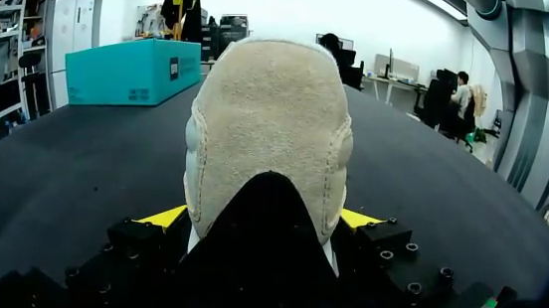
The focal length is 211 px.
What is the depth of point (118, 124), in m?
0.297
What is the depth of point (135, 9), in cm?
267.3
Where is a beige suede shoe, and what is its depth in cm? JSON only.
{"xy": [268, 135], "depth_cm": 6.9}
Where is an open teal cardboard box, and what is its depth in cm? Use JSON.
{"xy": [133, 72], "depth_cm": 36.5}
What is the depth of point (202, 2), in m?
2.672
